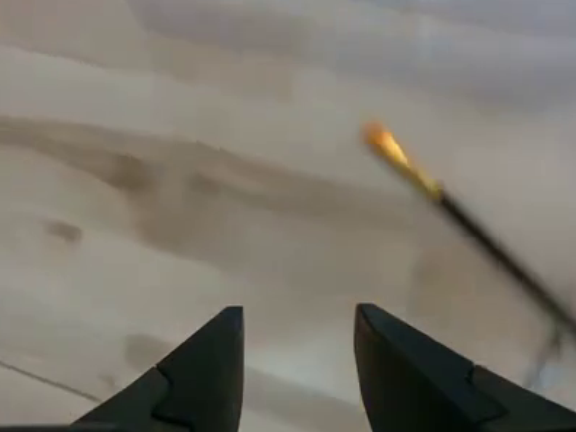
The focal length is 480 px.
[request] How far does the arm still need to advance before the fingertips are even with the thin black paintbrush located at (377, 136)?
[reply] Approximately 13.7 cm
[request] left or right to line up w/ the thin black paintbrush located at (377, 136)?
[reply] Right
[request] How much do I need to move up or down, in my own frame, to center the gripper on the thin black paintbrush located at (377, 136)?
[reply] Up: 2.8 cm
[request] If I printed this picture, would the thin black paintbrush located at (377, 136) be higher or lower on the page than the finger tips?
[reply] Higher
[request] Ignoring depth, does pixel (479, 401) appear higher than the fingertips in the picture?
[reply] No
